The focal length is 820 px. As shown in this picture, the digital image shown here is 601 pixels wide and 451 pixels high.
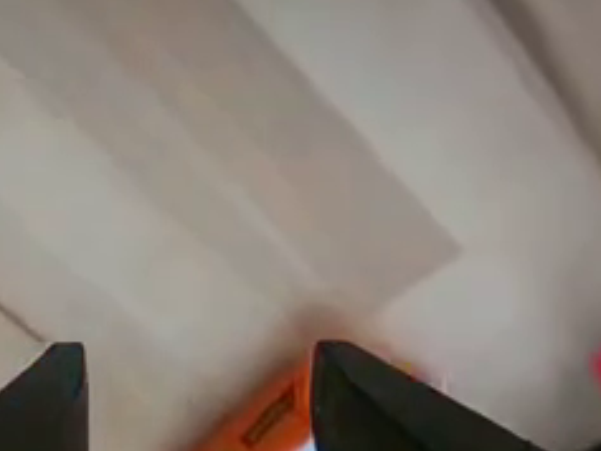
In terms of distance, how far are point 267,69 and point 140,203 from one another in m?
0.043

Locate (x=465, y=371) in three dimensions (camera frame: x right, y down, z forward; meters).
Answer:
(0.042, 0.039, 0.231)

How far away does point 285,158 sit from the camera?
0.191m

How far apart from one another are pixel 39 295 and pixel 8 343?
1.9 cm

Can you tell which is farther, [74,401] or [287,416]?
[287,416]

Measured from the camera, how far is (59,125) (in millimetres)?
179

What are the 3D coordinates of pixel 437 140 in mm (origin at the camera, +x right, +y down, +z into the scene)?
(29, -19, 193)

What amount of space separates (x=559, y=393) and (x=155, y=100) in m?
0.138

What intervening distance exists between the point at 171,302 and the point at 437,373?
7.5 centimetres

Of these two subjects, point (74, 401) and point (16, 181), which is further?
point (16, 181)

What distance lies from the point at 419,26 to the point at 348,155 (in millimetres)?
32

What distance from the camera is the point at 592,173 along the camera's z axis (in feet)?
0.665

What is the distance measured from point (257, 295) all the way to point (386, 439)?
0.127m

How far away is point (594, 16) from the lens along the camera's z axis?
0.183m

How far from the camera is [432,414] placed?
8.7cm

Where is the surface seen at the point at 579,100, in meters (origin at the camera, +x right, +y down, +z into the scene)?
(0.058, -0.027, 0.192)

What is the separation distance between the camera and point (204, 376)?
0.728 ft

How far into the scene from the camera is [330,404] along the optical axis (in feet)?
0.327

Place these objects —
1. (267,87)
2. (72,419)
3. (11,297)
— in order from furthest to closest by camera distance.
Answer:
(11,297) > (267,87) > (72,419)

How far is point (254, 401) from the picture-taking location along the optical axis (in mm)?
223

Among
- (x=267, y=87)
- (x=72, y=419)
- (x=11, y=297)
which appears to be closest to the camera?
(x=72, y=419)

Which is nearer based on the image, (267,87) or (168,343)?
(267,87)

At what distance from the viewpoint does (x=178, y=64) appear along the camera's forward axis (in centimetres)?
17.5
